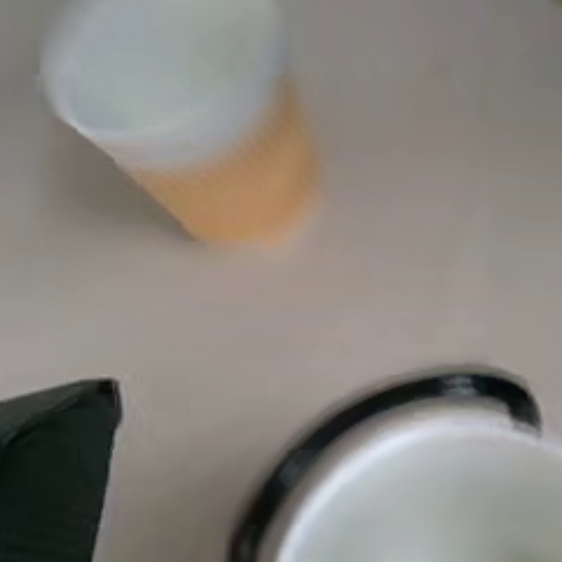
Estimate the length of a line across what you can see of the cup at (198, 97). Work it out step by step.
Physical span: about 6.6 cm
Edges: (130, 174), (277, 11)
Apparent span = sqrt((277 - 130)^2 + (174 - 11)^2) = 219 px
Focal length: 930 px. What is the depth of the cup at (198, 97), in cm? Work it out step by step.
Depth = focal length * physical span / apparent span = 930 * 6.6 / 219 = 28.0 cm
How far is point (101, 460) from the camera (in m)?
0.097
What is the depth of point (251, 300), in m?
0.331
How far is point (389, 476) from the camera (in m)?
0.192
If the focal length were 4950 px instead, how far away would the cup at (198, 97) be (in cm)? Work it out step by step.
Depth = focal length * physical span / apparent span = 4950 * 6.6 / 219 = 149.2 cm
